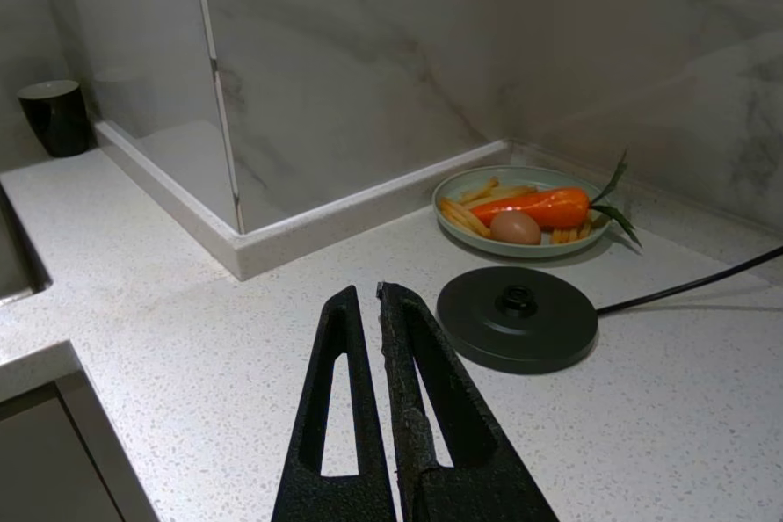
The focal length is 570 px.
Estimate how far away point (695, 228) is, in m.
0.589
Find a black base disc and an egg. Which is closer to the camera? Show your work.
Black base disc: pixel (518, 319), depth: about 48.8 cm
Egg: pixel (514, 227), depth: about 57.9 cm
Depths: 48.8 < 57.9
Closer to the camera: black base disc
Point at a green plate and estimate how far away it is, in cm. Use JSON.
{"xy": [514, 178], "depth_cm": 70.4}
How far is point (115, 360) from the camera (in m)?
0.501
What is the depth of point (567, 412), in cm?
42.8
